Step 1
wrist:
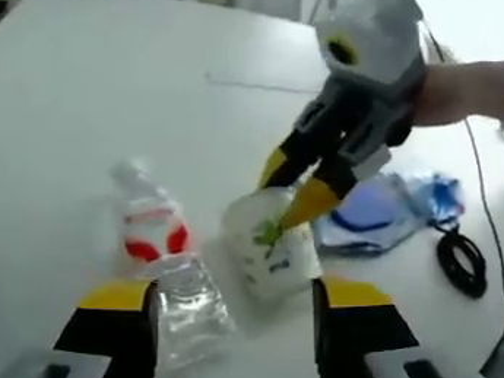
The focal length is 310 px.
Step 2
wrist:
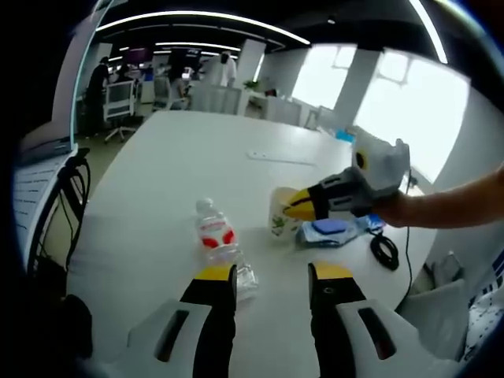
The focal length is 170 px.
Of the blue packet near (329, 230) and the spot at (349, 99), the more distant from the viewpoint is the spot at (349, 99).
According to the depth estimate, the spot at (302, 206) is 242 mm from the camera.
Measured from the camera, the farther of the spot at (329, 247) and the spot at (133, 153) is the spot at (133, 153).
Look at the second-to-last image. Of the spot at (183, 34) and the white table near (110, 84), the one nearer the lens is the white table near (110, 84).
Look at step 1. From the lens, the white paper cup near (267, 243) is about 235 mm away.
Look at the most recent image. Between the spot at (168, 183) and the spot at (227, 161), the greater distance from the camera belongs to the spot at (227, 161).
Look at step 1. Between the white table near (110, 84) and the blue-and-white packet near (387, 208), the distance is 434 mm.
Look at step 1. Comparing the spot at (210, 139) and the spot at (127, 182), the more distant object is the spot at (210, 139).
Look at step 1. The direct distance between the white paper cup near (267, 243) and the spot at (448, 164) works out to 591 mm.
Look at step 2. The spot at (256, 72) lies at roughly 4647 mm from the camera.
